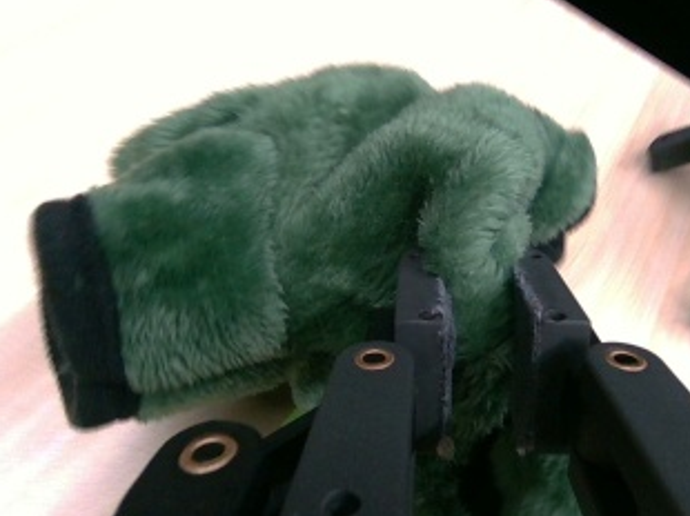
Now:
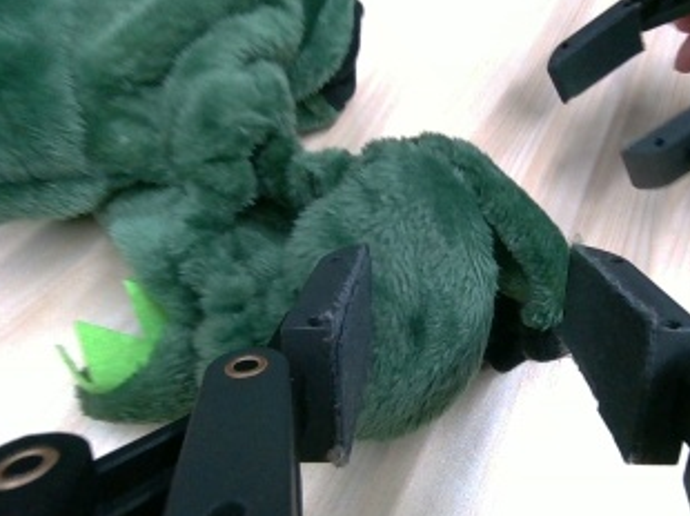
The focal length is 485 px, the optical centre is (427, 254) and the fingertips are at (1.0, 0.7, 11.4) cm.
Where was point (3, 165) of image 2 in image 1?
[199, 369]
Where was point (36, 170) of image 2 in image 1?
[232, 365]
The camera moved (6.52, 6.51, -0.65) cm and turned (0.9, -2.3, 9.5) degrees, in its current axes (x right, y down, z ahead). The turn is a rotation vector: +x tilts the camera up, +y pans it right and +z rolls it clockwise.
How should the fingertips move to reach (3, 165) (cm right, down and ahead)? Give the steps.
In image 1: (199, 369)
Lens distortion: small
With the camera's turn undone = (199, 369) rotated by (-0.9, 2.3, -9.5) degrees = (244, 409)
Parallax in y = 409 − 165 = 244 px
Pixels from centre = 409 − 254 = 155 px
Depth = (focal length × move down − pixels from centre × move ahead) / parallax = (485 × 6.51 − 155 × (-0.65)) / 244 = (3157.35 − (-100.75)) / 244 = 3258.1 / 244 = 13.4 cm
Right of the camera ≈ -11.9 cm
Down from the camera ≈ -2.5 cm
Offset = (right, down, depth) − fingertips = (-11.9, -2.5, 13.4) − (1.0, 0.7, 11.4) = (-12.9, -3.2, 2.0) cm
Between the fingers? no
